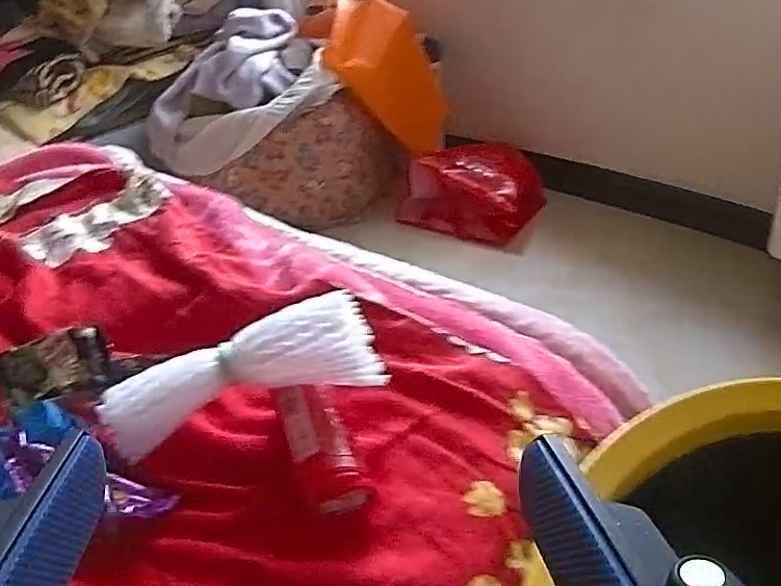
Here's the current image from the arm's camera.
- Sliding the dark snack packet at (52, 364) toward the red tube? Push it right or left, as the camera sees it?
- Right
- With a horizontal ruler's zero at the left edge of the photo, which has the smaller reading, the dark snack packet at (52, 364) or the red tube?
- The dark snack packet
